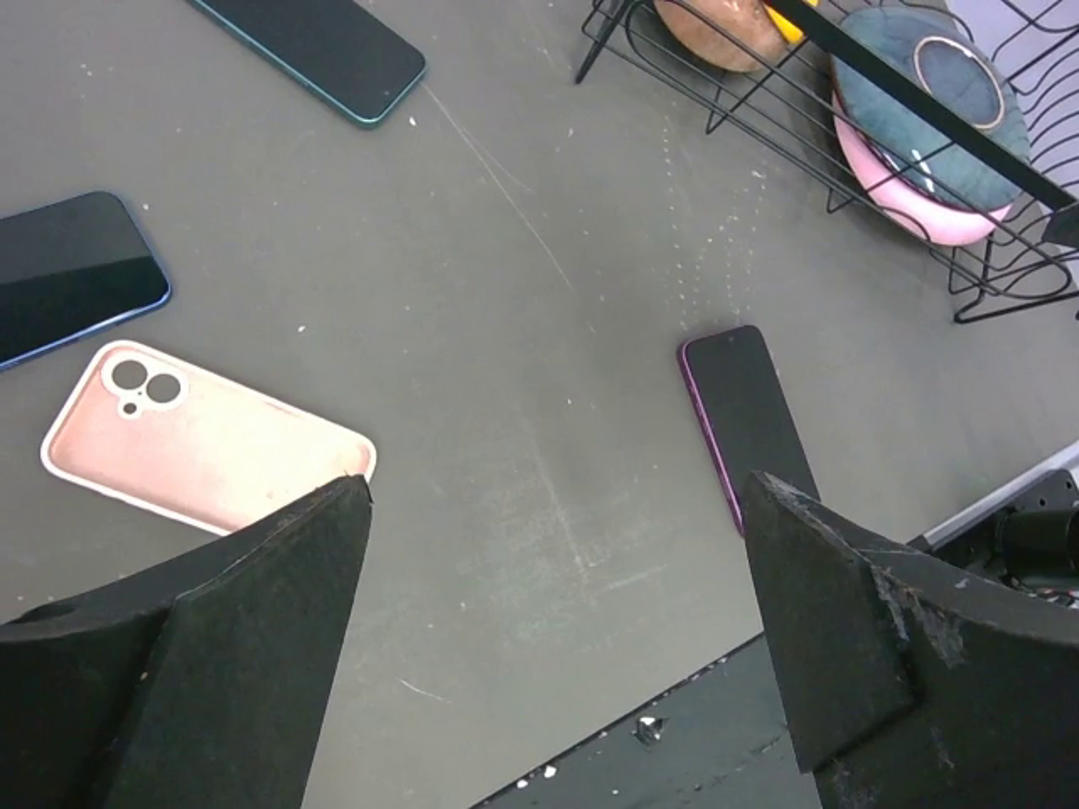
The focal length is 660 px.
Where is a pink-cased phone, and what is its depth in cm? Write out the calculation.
Position in the image: (155, 430)
Endpoints: (182, 520), (237, 383)
Apparent size = √((237 − 182)² + (520 − 383)²) = 148 px
Actual size ≈ 7.7 cm
Depth = focal length × actual size / apparent size = 660 × 7.7 / 148 = 34.3 cm
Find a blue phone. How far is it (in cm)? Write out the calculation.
Position in the image: (80, 270)
Endpoints: (38, 210), (87, 334)
Apparent size = √((87 − 38)² + (334 − 210)²) = 133 px
Actual size ≈ 7.0 cm
Depth = focal length × actual size / apparent size = 660 × 7.0 / 133 = 34.7 cm
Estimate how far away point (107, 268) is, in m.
0.345
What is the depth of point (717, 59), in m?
0.491
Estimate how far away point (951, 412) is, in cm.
54.5
